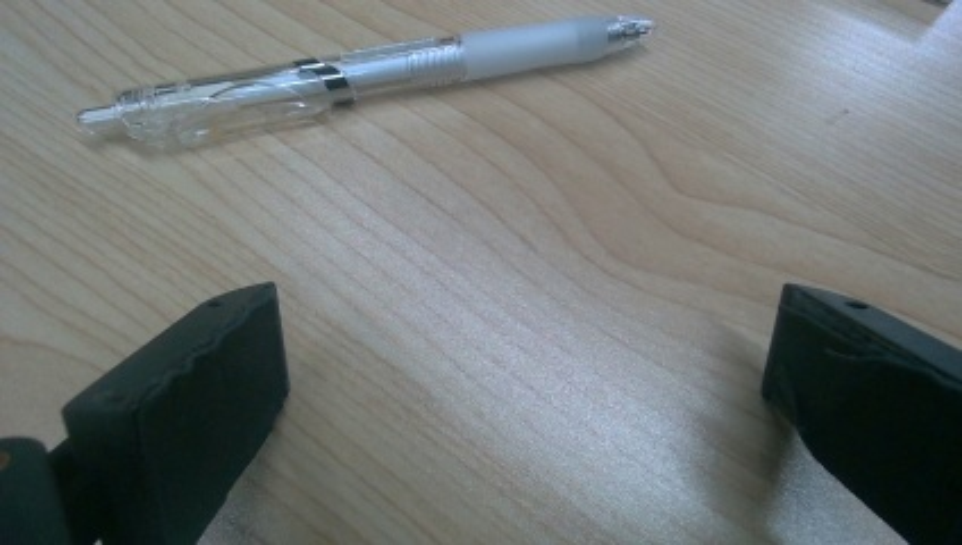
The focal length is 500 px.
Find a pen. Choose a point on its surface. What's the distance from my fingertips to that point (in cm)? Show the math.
Where the fingertips would meet: at (519, 300), depth ≈ 11.2 cm
Pen: at (182, 114), depth ≈ 12.0 cm
Forward = object depth − fingertip depth = 12.0 − 11.2 = 0.8 cm
Right of the fingertips ≈ -8.2 cm
Down from the fingertips ≈ -4.5 cm
Distance = √(forward² + right² + down²) = √(0.8² + (-8.2)² + (-4.5)²) = 9.4 cm
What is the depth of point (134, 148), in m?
0.124
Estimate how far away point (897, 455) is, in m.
0.063
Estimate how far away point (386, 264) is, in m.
0.110
